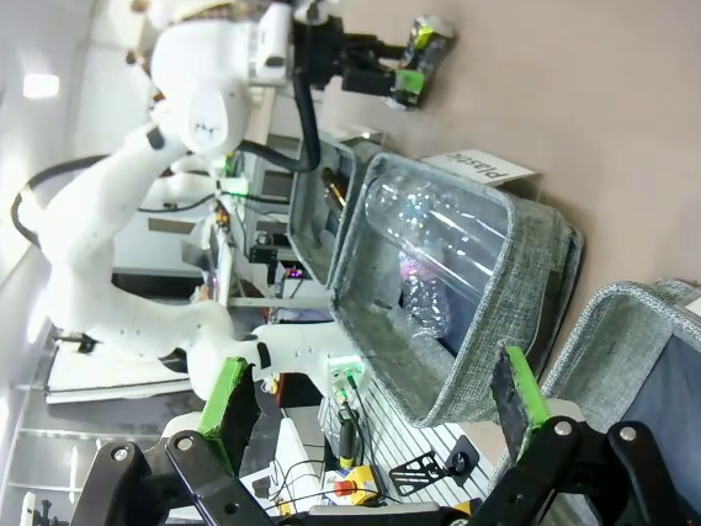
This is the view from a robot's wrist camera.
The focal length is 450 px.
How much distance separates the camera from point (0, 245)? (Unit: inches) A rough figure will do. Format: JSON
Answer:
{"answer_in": 104}
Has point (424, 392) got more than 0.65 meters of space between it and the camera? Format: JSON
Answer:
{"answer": false}
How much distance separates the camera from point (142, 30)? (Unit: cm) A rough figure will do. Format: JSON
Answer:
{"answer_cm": 394}
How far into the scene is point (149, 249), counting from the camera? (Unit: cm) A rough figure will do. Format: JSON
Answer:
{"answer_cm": 459}
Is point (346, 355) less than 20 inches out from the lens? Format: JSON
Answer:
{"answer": false}
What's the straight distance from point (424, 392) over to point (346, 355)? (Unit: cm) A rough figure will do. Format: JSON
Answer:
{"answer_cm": 55}
